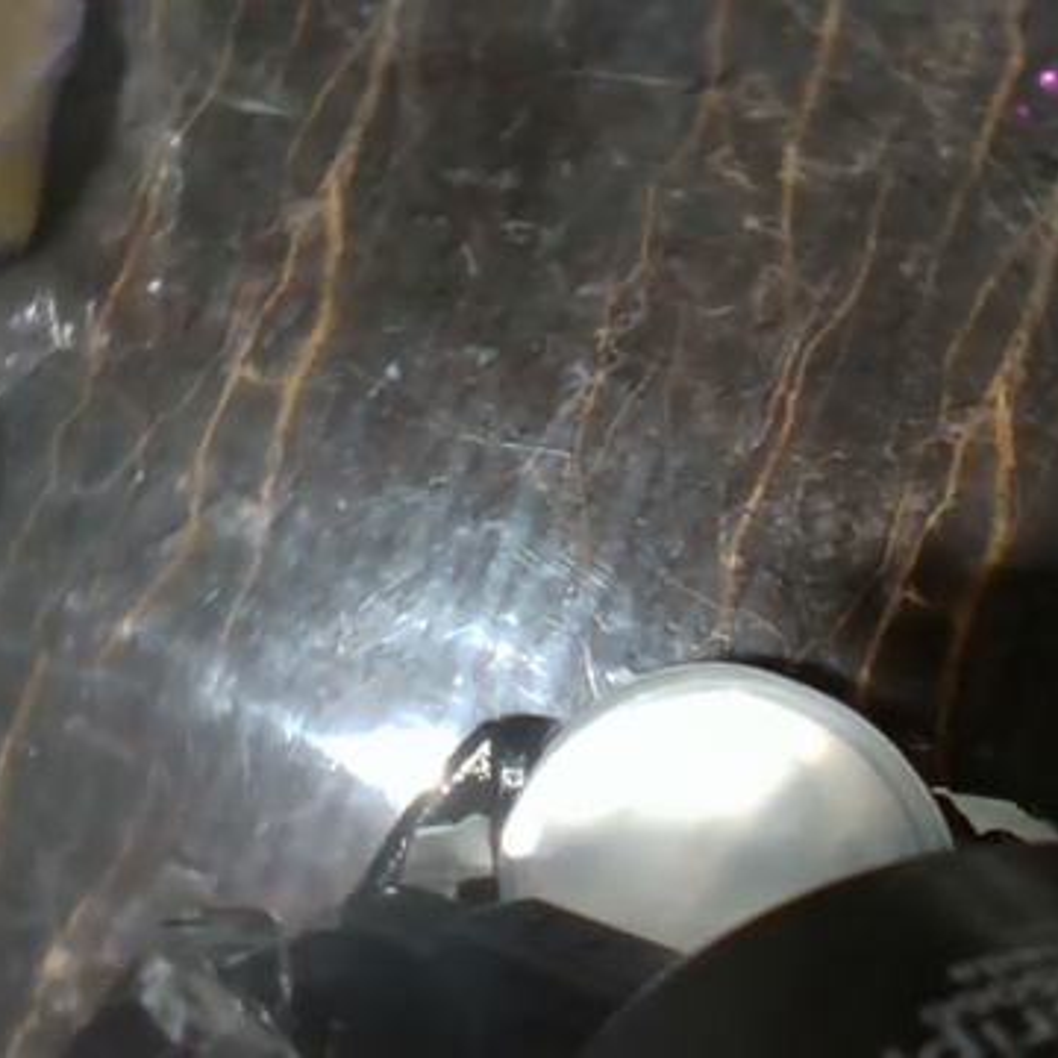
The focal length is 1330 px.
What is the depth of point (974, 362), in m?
0.271
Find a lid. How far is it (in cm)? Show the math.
Location: (724, 794)
Edges: (500, 878), (875, 731)
Apparent span = √((875 − 500)² + (878 − 731)²) = 403 px
True span ≈ 5.8 cm
Distance = focal length × true span ÷ apparent span = 1330 × 5.8 ÷ 403 = 19.1 cm
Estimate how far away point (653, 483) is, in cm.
27.7
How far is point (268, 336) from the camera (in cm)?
29.1
